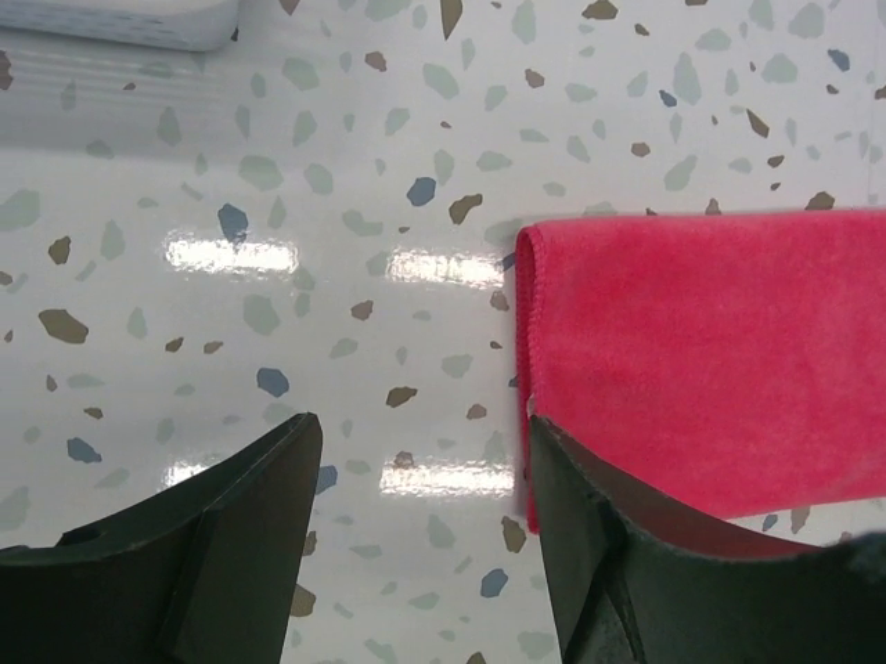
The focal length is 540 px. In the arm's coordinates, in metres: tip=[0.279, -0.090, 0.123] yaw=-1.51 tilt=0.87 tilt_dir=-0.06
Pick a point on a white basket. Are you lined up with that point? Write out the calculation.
White basket: pixel (164, 24)
Going straight down, the gripper lands at: (399, 392)
Gap right in the picture: about -0.091 m
Gap up in the picture: about 0.141 m
Picture right, in the arm's axes = (cos(yaw), sin(yaw)) = (cos(-1.51), sin(-1.51)) = (0.061, -0.998)
Picture up, in the arm's axes = (-sin(yaw), cos(yaw)) = (0.998, 0.061)
Move = gap right * picture right + gap up * picture up = -0.091 * (0.061, -0.998) + 0.141 * (0.998, 0.061) = (0.135, 0.099) m
Goal = tip + move = (0.279, -0.090) + (0.135, 0.099) = (0.414, 0.009) m
Length of the move = sqrt(0.135^2 + 0.099^2) = 0.167 m
Lined up (within 0.02 m)? 0.167 >= 0.02, so no
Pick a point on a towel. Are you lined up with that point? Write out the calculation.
Towel: pixel (706, 349)
Going straight down, the gripper lands at: (399, 392)
Gap right in the picture: about 0.155 m
Gap up in the picture: about 0.021 m
Picture right, in the arm's axes = (cos(yaw), sin(yaw)) = (cos(-1.51), sin(-1.51)) = (0.061, -0.998)
Picture up, in the arm's axes = (-sin(yaw), cos(yaw)) = (0.998, 0.061)
Move = gap right * picture right + gap up * picture up = 0.155 * (0.061, -0.998) + 0.021 * (0.998, 0.061) = (0.030, -0.153) m
Goal = tip + move = (0.279, -0.090) + (0.030, -0.153) = (0.309, -0.243) m
Length of the move = sqrt(0.030^2 + (-0.153)^2) = 0.156 m
Lined up (within 0.02 m)? 0.156 >= 0.02, so no
